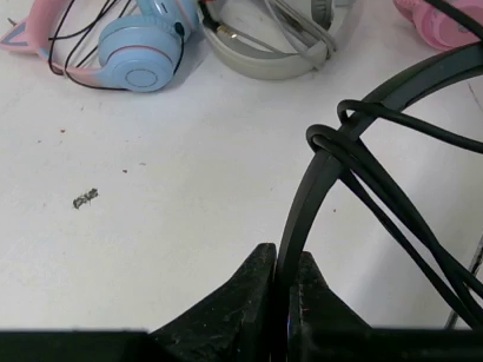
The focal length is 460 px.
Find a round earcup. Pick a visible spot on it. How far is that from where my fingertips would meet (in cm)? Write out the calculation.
Where the fingertips would meet: at (283, 257), depth ~ 14.9 cm
Round earcup: at (139, 47), depth ~ 47.1 cm
Forward = object depth - fingertip depth = 47.1 - 14.9 = 32.2 cm
Right of the fingertips ~ -16.1 cm
Down from the fingertips ~ -17.8 cm
Total distance = sqrt(forward**2 + right**2 + down**2) = sqrt(32.2**2 + (-16.1)**2 + (-17.8)**2) = 40.2 cm
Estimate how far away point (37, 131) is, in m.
0.51
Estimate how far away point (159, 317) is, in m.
0.44
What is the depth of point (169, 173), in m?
0.50
